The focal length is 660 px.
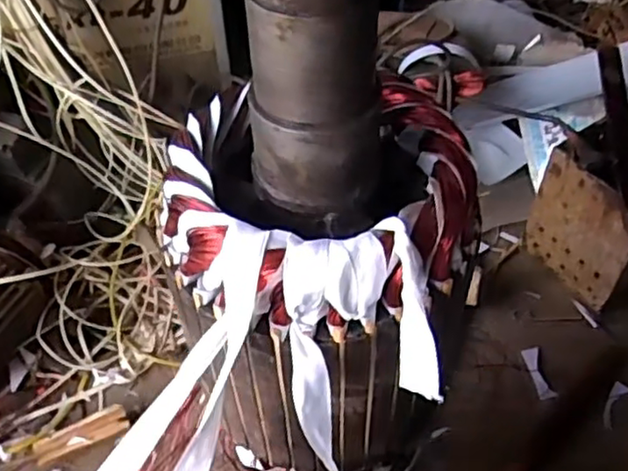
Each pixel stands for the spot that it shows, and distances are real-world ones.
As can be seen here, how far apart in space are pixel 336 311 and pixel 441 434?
61.1 centimetres

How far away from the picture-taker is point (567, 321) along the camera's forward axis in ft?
3.55

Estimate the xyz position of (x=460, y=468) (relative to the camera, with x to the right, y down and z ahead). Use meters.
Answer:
(0.205, 0.328, 0.911)

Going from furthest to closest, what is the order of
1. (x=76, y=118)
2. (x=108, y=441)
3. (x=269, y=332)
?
(x=76, y=118) > (x=108, y=441) > (x=269, y=332)

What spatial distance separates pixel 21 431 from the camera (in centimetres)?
96.2

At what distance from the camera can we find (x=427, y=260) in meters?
0.41

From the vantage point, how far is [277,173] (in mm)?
422

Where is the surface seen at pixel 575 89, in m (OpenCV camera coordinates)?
(0.485, -0.271, 1.227)

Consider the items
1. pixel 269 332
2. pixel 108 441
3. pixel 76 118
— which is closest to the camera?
pixel 269 332

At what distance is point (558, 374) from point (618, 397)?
0.09m

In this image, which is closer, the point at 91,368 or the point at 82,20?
the point at 91,368

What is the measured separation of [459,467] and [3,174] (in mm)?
834

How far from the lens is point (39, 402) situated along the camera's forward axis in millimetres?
996

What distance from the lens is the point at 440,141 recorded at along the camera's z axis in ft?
1.52

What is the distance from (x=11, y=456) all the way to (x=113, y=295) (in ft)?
0.94

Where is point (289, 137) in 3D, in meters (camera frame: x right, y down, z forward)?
(-0.014, -0.059, 0.400)

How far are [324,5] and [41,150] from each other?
87.8 cm

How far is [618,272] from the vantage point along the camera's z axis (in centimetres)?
101.5

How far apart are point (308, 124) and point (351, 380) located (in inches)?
7.10

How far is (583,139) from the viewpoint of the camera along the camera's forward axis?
102.8 centimetres

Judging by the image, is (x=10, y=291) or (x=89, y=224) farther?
(x=89, y=224)

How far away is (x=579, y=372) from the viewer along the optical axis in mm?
1023
